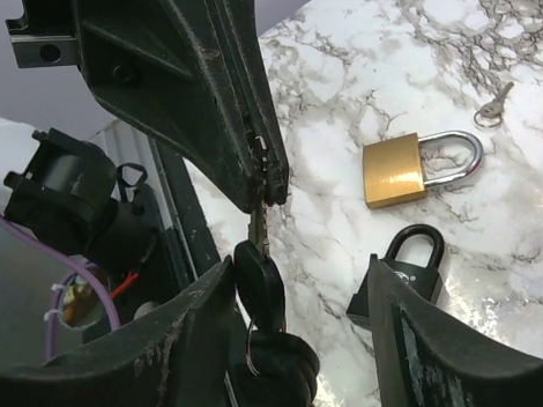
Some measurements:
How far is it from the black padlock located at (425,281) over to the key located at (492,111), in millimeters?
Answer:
179
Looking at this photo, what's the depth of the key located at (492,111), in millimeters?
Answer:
394
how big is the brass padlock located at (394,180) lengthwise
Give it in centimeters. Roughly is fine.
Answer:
10
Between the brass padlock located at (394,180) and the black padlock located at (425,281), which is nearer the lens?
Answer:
black padlock
